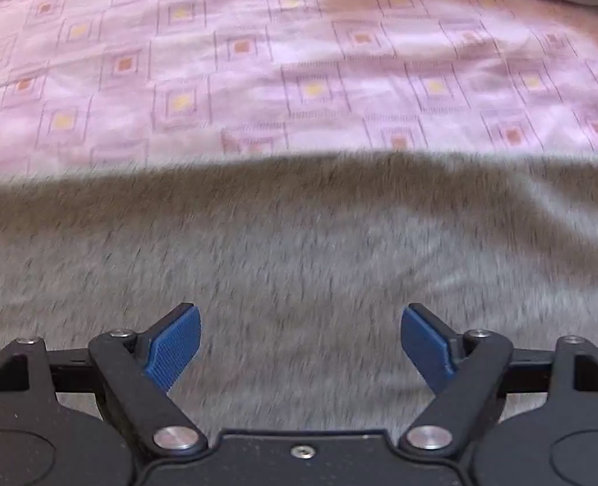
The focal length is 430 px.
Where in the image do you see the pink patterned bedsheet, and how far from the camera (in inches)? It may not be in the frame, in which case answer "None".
(185, 37), 10 inches
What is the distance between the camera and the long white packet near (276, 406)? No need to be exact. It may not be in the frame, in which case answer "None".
None
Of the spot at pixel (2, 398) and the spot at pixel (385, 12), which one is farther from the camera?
the spot at pixel (385, 12)
